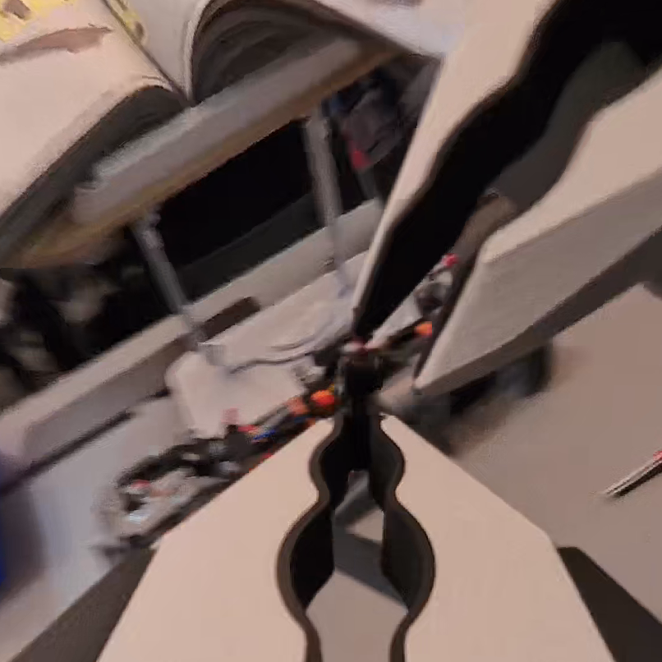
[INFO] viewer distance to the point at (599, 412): 13 in
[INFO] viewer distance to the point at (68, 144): 15 in
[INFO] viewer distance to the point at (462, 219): 5 in
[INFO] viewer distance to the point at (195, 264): 57 in
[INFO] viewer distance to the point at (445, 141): 5 in
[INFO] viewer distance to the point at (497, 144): 5 in
